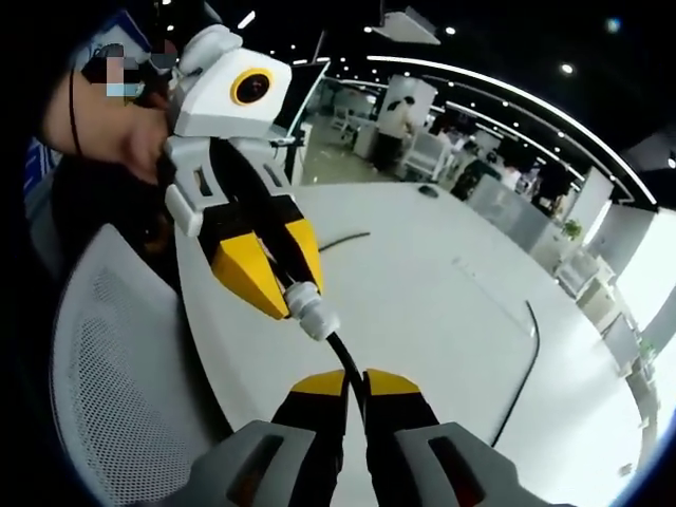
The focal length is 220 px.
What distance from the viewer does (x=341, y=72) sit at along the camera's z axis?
4067 mm

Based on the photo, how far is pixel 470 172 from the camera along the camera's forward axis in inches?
84.31

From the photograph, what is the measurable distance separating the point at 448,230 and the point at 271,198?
2.210 ft

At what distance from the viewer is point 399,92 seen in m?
3.914

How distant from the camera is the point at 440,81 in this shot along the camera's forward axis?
3617 millimetres

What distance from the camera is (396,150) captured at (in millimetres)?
3174

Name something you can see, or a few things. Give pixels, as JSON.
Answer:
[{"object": "cable", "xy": [340, 354]}]

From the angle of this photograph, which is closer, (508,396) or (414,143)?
(508,396)

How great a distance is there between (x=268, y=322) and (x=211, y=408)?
5.72 inches

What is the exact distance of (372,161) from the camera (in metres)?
3.588

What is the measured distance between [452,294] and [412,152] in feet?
8.582

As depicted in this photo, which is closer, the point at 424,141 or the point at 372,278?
the point at 372,278

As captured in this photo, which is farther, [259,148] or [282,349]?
[282,349]

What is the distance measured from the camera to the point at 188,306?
0.861ft

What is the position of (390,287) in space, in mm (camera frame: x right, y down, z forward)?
(78, 47, 407)

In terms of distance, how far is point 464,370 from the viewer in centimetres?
30.0

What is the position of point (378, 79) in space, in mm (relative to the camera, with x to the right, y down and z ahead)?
(759, -4526, 4145)

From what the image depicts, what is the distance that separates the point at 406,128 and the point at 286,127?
9.975 feet
